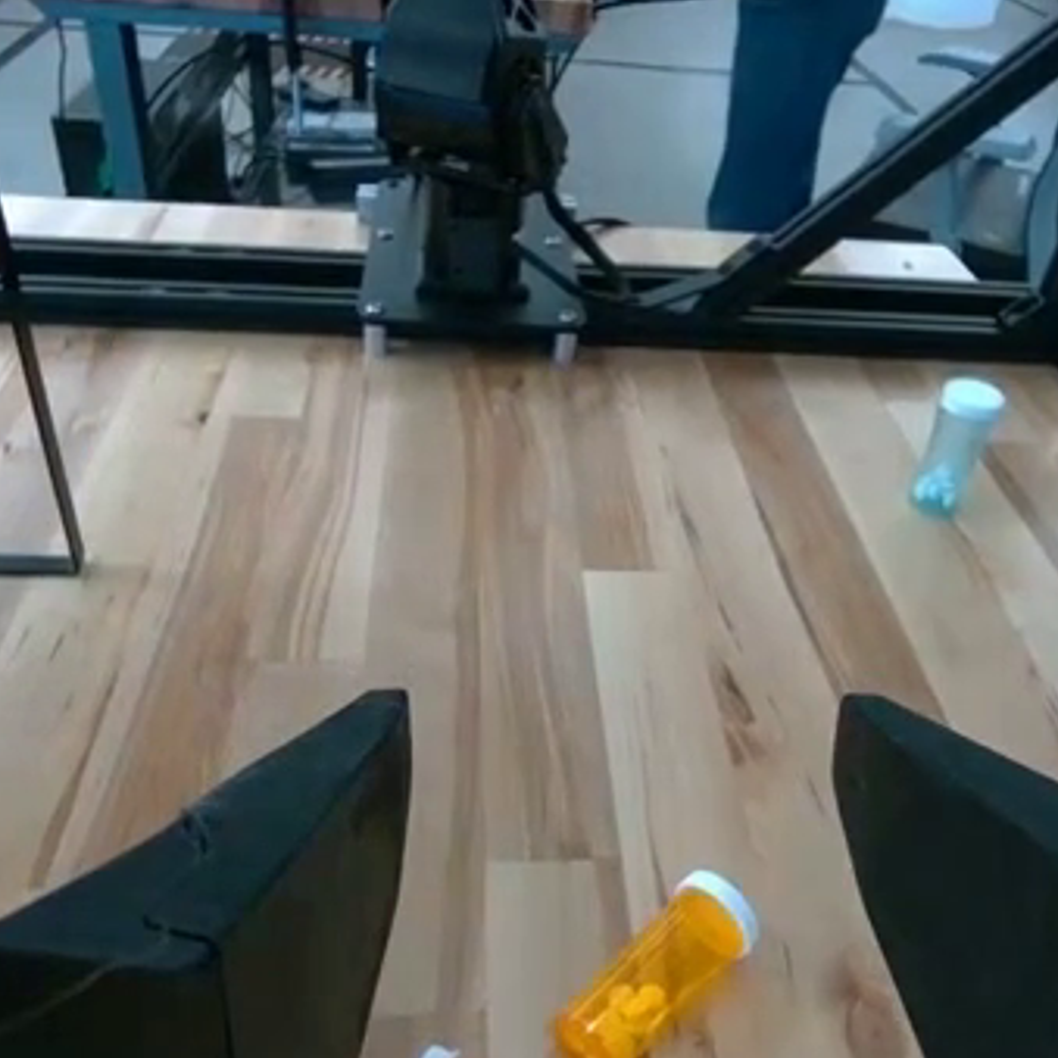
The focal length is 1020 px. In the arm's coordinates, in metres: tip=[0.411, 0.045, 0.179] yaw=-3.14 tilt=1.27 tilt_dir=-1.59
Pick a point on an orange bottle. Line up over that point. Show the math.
Orange bottle: at (653, 972)
Spot straight below the gripper: below the picture
Offset right in the picture ≈ 0.029 m
Offset up in the picture ≈ 0.082 m
Picture right, in the arm's axes = (cos(yaw), sin(yaw)) = (cos(-3.14), sin(-3.14)) = (-1.000, -0.002)
Picture up, in the arm's axes = (-sin(yaw), cos(yaw)) = (0.002, -1.000)
Move = offset right × picture right + offset up × picture up = 0.029 × (-1.000, -0.002) + 0.082 × (0.002, -1.000) = (-0.029, -0.082) m
New position = tip + move = (0.411, 0.045) + (-0.029, -0.082) = (0.382, -0.037) m
Distance to move = √((-0.029)² + (-0.082)²) = 0.087 m
Lined up before moving (within 0.02 m)? 0.087 ≥ 0.02, so no
